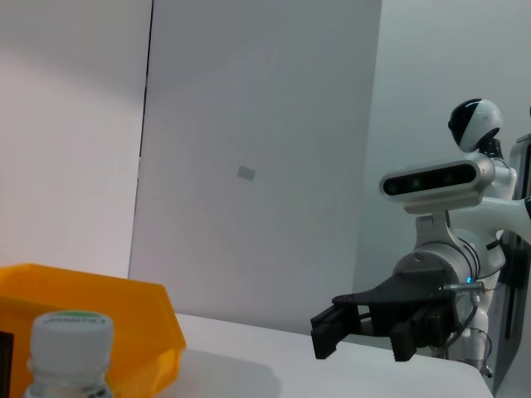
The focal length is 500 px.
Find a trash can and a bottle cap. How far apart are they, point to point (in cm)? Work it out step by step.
Trash can: pixel (143, 318), depth ≈ 54.9 cm
Bottle cap: pixel (70, 337), depth ≈ 19.8 cm
Difference across the image ≈ 9.2 cm
Depth difference = 54.9 − 19.8 = 35.1 cm
Total distance = √(difference across the image² + depth difference²) = √(9.2² + 35.1²) = 36.3 cm
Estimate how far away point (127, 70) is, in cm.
82.3
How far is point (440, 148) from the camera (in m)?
2.432
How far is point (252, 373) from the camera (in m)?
0.644
